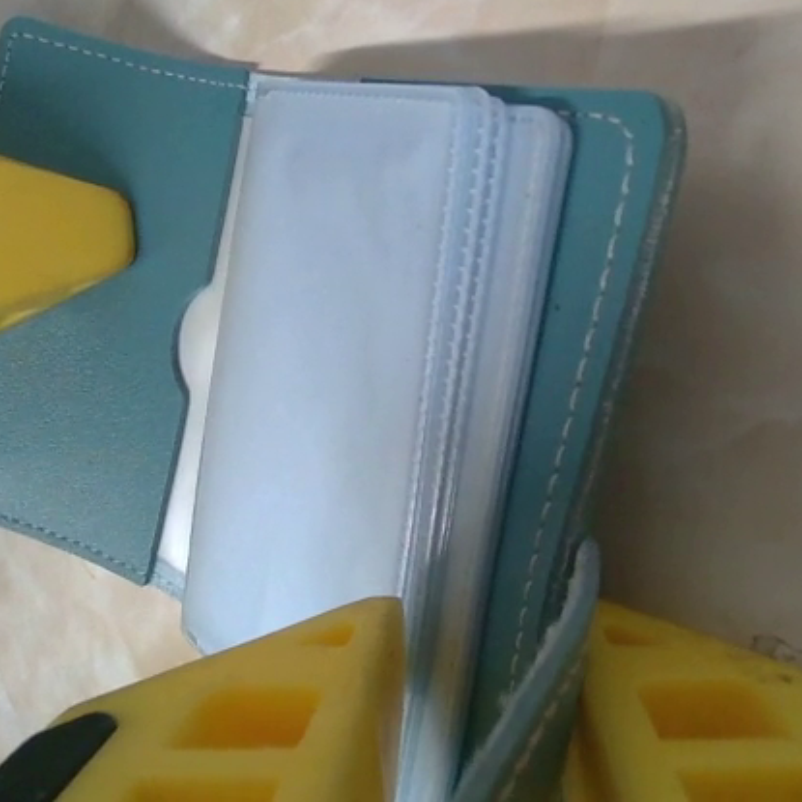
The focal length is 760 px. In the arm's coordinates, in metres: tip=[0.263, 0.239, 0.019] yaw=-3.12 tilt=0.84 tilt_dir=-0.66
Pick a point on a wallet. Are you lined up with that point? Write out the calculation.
Wallet: at (335, 395)
Spot straight below the gripper: (493, 628)
Gap right in the image ≈ -0.026 m
Gap up in the image ≈ 0.029 m
Image right, in the arm's axes = (cos(yaw), sin(yaw)) = (cos(-3.12), sin(-3.12)) = (-1.000, -0.022)
Image up, in the arm's axes = (-sin(yaw), cos(yaw)) = (0.022, -1.000)
Move = gap right × image right + gap up × image up = -0.026 × (-1.000, -0.022) + 0.029 × (0.022, -1.000) = (0.027, -0.028) m
Goal = tip + move = (0.263, 0.239) + (0.027, -0.028) = (0.290, 0.211) m
Length of the move = √(0.027² + (-0.028)²) = 0.039 m
Lined up (within 0.02 m)? 0.039 ≥ 0.02, so no
